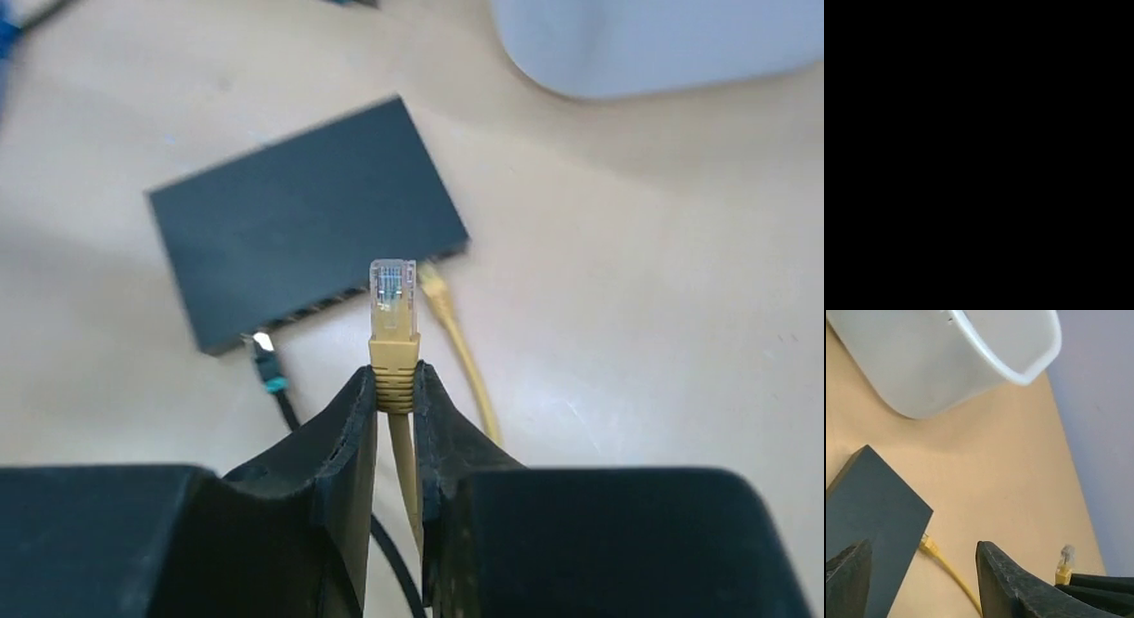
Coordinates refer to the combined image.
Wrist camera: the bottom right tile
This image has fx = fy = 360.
Please estimate how far the box at <857, 531> lies ahead of the gripper tips along its pointing axis. In metres, please. Leave out the unit. Answer: 0.097
Lateral offset, tool tip to the box at <857, 531>? In metres, please. Answer: 0.062 left
